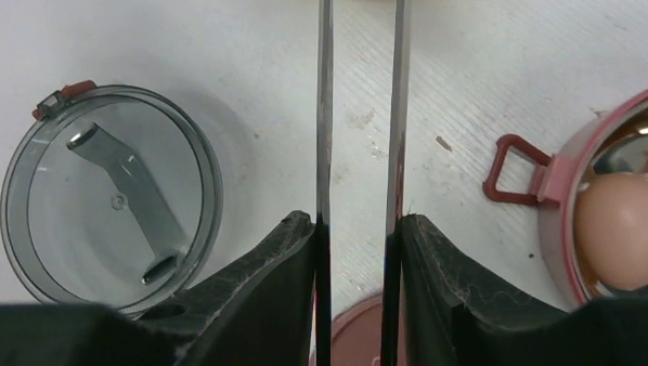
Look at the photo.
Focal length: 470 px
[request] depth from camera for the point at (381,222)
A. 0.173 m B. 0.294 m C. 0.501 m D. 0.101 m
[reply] B
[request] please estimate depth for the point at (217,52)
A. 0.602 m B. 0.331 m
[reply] B
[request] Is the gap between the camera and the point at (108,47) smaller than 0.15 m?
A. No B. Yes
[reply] A
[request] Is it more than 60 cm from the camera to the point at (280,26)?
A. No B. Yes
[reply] A
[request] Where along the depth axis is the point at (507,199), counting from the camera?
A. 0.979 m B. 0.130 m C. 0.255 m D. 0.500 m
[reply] C
